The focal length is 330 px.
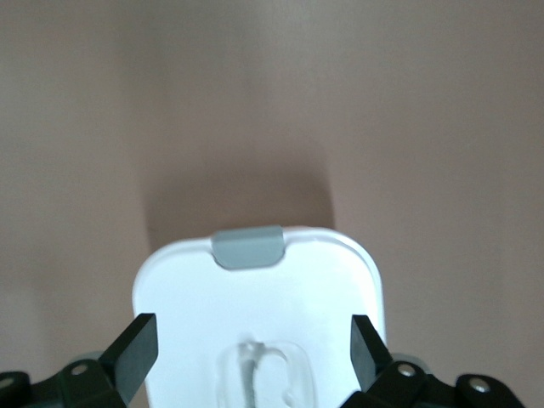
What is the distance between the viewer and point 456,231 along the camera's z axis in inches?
17.62

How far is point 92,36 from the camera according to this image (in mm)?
416

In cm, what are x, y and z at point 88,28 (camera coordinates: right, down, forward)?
(-23.6, -22.8, 41.4)

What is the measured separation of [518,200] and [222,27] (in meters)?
0.45

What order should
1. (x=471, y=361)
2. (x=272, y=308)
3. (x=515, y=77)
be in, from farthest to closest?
(x=471, y=361), (x=515, y=77), (x=272, y=308)

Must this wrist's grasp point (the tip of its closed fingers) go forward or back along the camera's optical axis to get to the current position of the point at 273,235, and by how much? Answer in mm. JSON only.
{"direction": "forward", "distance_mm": 130}

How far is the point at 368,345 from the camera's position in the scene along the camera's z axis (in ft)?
0.39

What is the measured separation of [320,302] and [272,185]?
0.605ft

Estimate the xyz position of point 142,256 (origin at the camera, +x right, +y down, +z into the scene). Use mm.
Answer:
(-185, 68, 459)

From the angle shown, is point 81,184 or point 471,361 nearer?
point 81,184

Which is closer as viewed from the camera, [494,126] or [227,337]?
[227,337]

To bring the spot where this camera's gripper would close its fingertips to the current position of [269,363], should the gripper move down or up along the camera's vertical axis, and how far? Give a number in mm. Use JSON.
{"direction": "down", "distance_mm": 90}

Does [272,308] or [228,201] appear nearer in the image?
[272,308]

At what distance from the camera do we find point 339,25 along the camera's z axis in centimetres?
41.0

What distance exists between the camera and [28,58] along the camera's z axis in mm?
421

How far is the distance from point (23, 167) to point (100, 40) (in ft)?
0.66

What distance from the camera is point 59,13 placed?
412mm

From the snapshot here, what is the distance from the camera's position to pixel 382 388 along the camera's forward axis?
9.5cm

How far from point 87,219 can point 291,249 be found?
31.6cm

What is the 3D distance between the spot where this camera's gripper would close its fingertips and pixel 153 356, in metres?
0.05

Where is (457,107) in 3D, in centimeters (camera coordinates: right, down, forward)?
(23.7, -13.0, 42.3)

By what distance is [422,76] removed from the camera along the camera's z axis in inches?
16.44

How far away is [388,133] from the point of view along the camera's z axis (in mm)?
429

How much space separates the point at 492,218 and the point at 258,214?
318mm

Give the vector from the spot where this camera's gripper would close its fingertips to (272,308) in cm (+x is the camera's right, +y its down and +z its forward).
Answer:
(0.8, 3.3, 14.4)

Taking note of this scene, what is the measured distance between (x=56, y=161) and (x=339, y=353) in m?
0.43

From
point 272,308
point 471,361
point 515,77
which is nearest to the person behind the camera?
point 272,308
